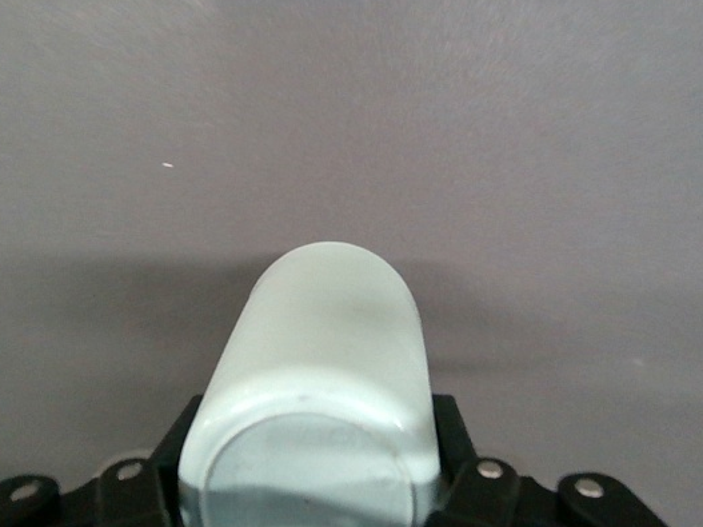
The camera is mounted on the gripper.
What's the range from the camera to point <135, 494>? A rough figure will do.

~106 millimetres

Point <559, 506> is how far from the camera? A rough figure will do.

~108 millimetres

100 millimetres — is point <404, 27> closer than that to the camera? (Y/N)

N

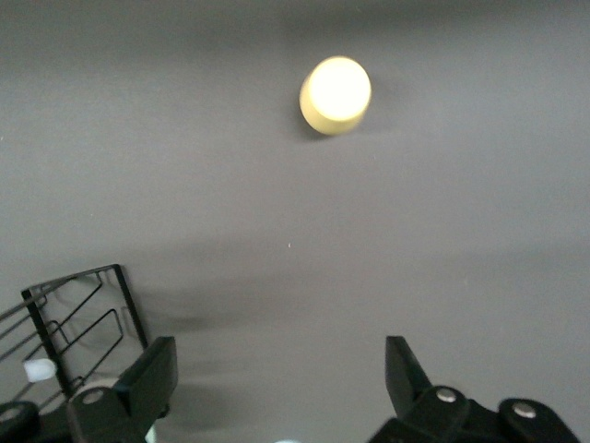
What's the range from the camera to point <436, 280>? A rough figure will do.

~473 millimetres

Point <415, 429> is how far from the camera? A rough figure will do.

~84 millimetres

1000 millimetres — is point <324, 150> closer than that to the camera? (Y/N)

Y

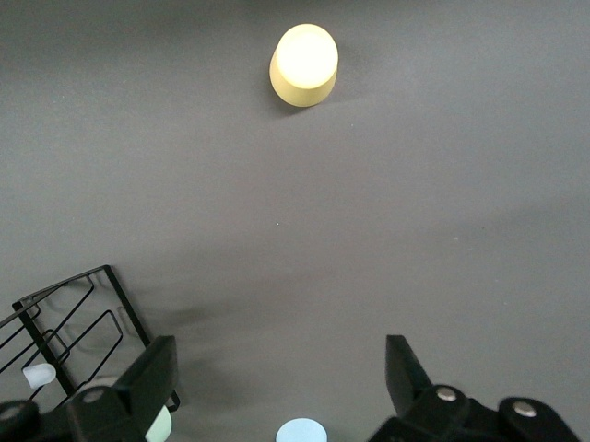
What's the range from the camera to point <328, 378>? A rough figure will do.

~515 millimetres

Point <115, 414> is how far from the camera? A rough figure will do.

~94 millimetres

900 millimetres — is point <523, 346> closer than that to the camera? (Y/N)

Y

